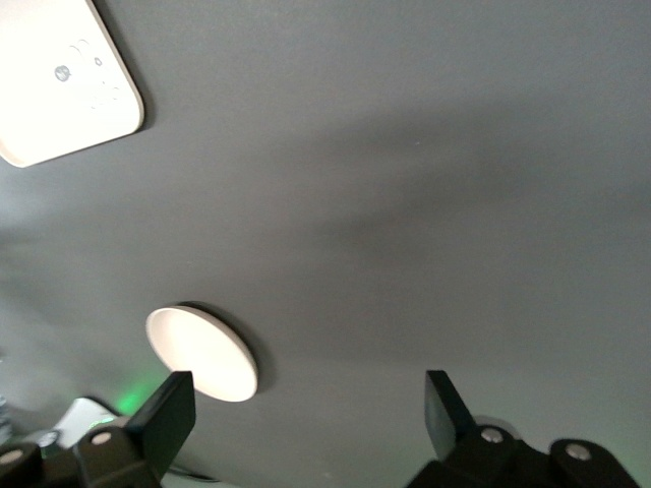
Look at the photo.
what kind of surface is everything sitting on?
plain, smooth grey surface
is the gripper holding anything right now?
No, the jaws are open with nothing between them.
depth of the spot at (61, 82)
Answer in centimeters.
approximately 44.3 centimeters
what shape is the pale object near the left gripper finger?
It's a flat, round disc that looks oval from this angle.
